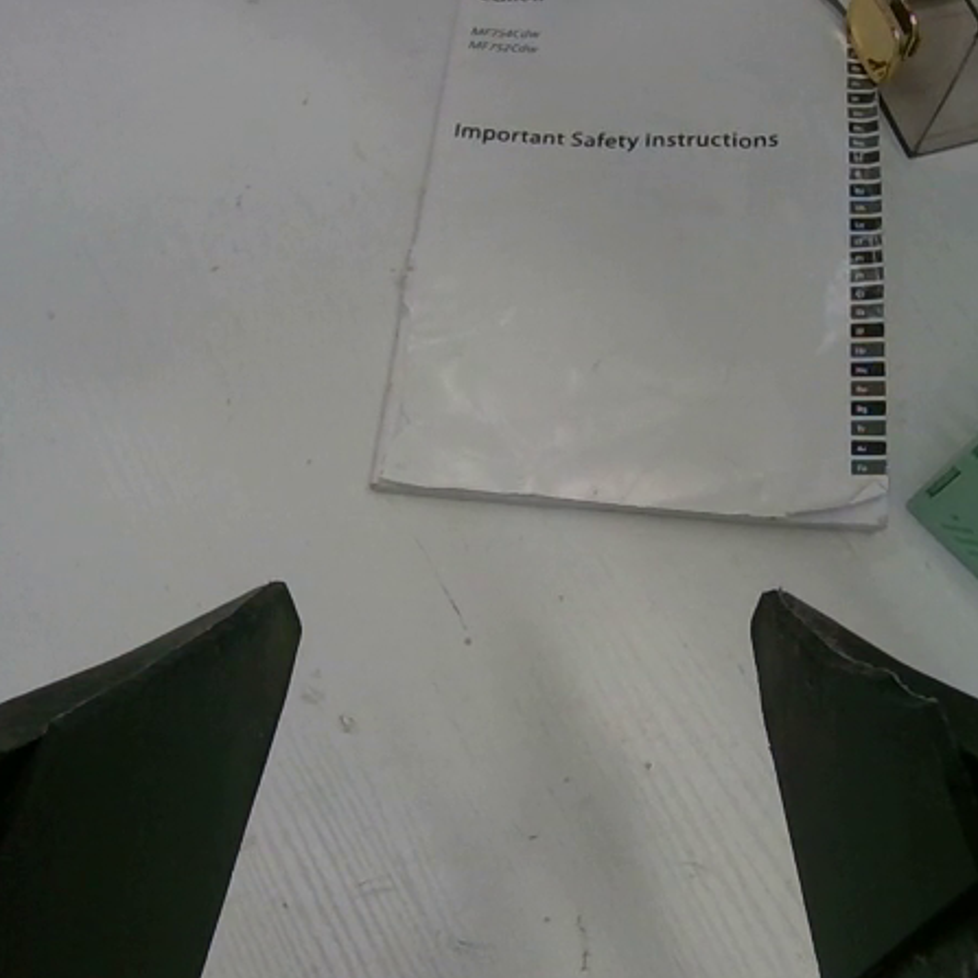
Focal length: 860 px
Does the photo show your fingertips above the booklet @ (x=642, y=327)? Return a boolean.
False.

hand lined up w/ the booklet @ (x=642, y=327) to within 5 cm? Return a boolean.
False

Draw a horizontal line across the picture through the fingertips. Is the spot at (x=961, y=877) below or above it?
In the picture, the spot at (x=961, y=877) is below the fingertips.

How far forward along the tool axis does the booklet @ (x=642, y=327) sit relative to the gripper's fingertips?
Around 179 mm forward.

